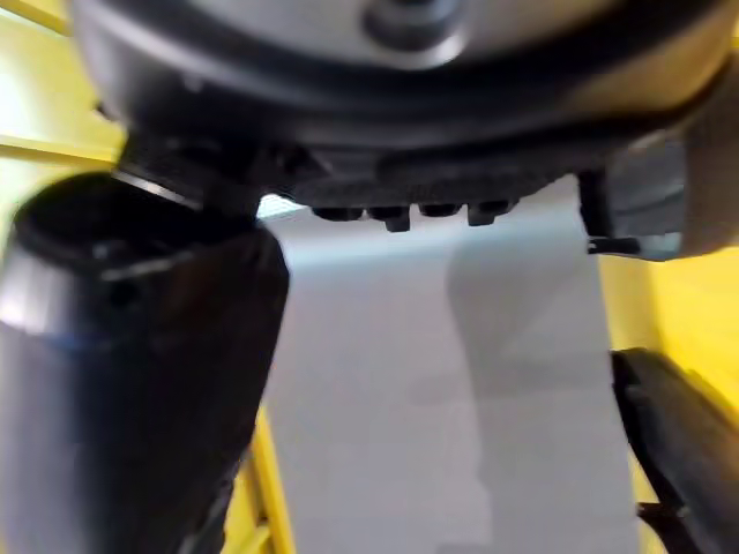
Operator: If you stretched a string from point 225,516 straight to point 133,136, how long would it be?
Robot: 64 millimeters.
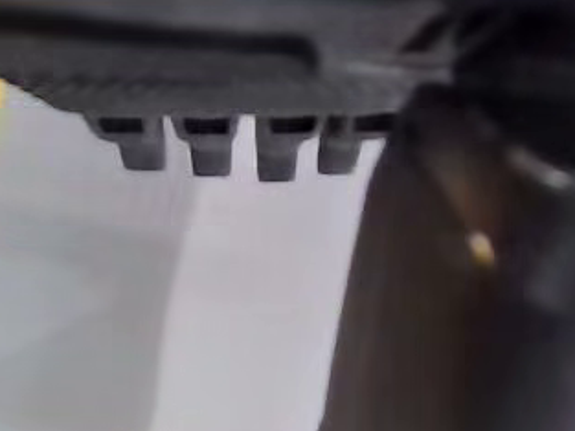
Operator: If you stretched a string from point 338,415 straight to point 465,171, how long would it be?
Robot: 41 millimeters.
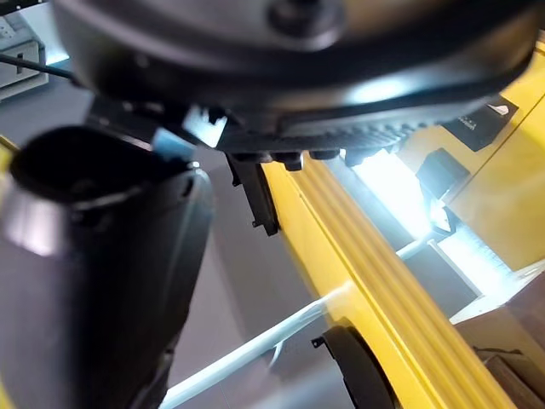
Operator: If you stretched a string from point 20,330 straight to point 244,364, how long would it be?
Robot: 1038 millimeters.
